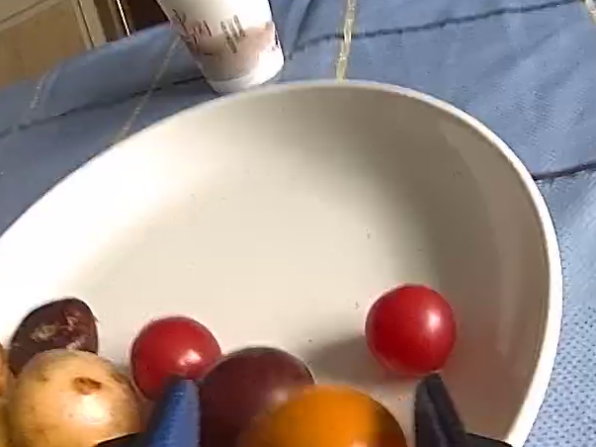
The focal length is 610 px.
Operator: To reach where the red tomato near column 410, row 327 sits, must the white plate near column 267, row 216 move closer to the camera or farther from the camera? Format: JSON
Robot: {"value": "closer"}
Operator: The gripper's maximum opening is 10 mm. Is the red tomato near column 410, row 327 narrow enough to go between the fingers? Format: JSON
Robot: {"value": false}
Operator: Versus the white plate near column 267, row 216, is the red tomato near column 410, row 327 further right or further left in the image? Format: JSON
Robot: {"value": "right"}
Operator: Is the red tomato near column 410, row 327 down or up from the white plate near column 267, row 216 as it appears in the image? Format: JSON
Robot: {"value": "down"}
